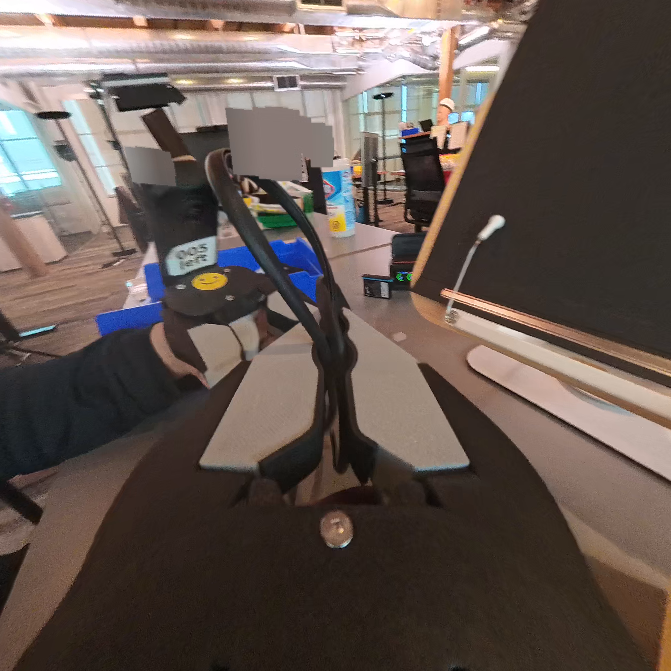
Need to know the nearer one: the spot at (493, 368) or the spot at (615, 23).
The spot at (615, 23)

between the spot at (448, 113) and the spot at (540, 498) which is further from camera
The spot at (448, 113)

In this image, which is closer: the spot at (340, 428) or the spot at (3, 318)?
The spot at (340, 428)

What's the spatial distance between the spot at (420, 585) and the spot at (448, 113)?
Approximately 590.7 cm

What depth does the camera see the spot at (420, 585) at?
Approximately 4.3 cm

